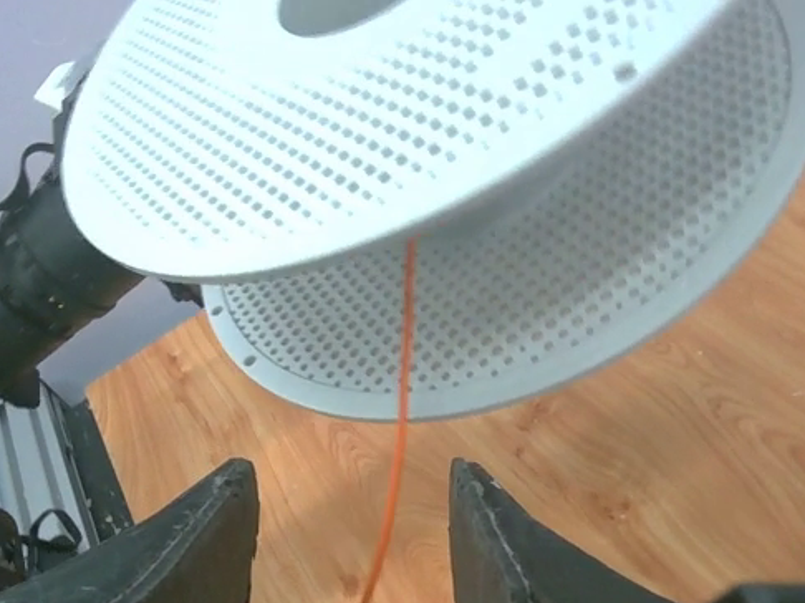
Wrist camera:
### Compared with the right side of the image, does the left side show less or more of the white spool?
Less

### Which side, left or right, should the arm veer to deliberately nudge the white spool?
Right

